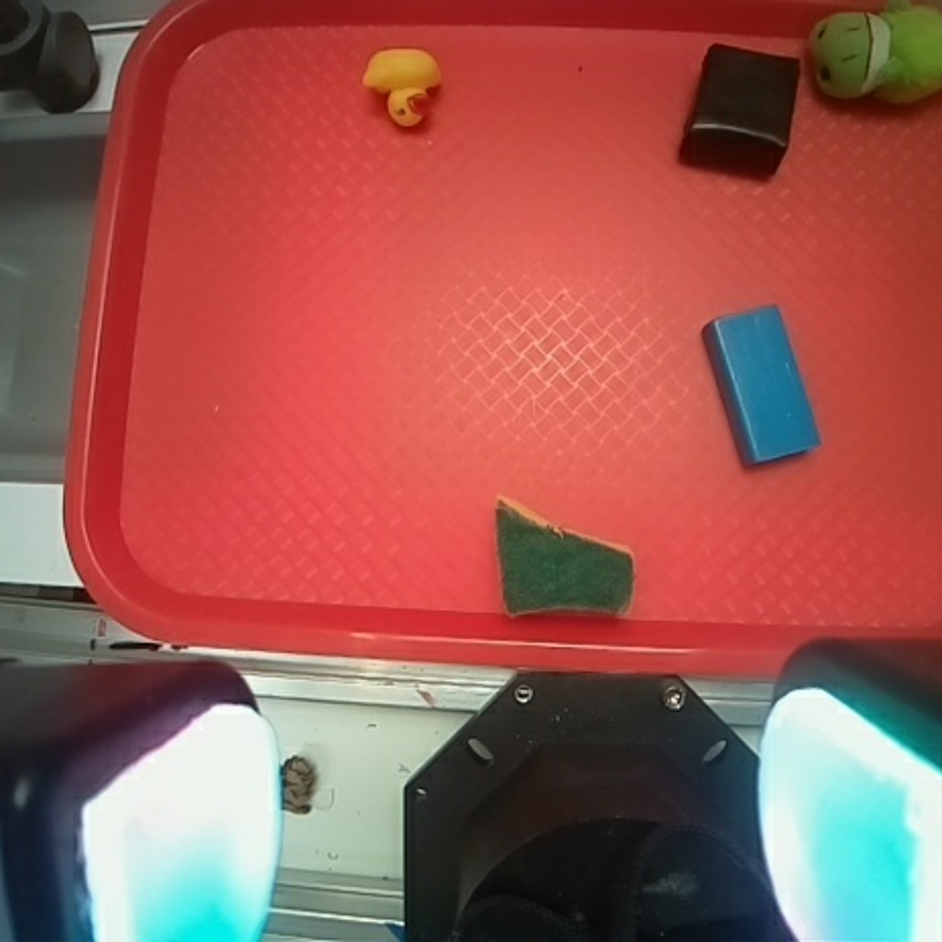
Width across the black block at <737, 110>, please. Answer: about 4.3 centimeters
Find the depth of the yellow duck. Answer: about 29.7 centimeters
Estimate depth: the red tray. Answer: about 30.1 centimeters
